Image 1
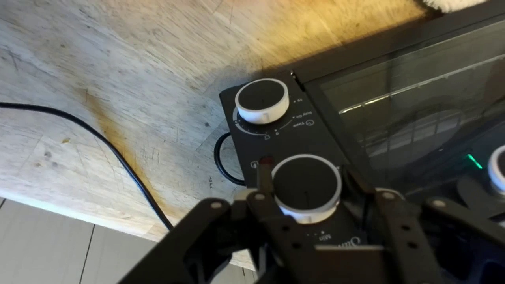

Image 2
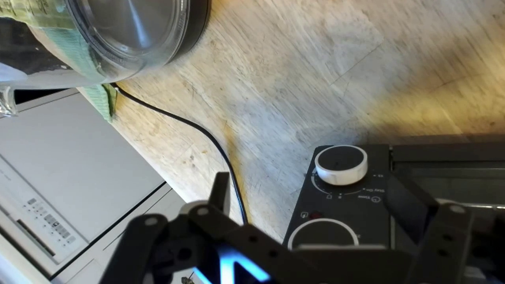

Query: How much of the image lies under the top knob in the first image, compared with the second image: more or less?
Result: more
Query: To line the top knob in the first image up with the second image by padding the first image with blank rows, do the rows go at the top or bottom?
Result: top
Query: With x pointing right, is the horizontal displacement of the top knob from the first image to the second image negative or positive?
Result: positive
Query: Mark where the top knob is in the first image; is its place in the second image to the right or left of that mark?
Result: right
